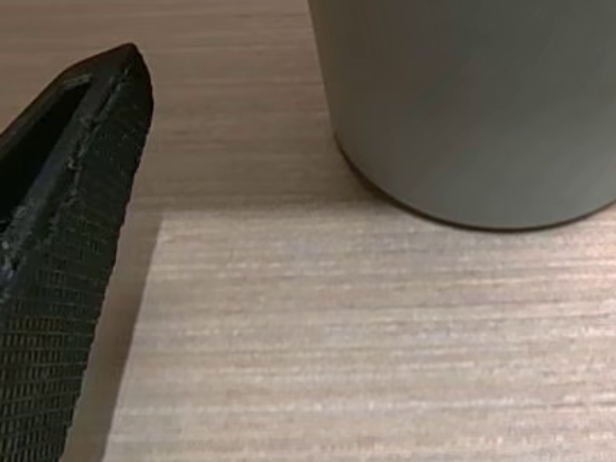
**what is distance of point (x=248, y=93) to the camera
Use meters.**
I'd say 0.189 m.

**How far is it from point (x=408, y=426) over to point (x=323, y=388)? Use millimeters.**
Estimated: 14 mm.

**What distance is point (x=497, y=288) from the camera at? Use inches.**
Roughly 5.9 in.

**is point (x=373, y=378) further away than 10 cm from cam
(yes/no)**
Yes

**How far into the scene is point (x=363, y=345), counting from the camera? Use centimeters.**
Maybe 14.4 cm.

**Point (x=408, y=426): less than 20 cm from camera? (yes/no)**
Yes

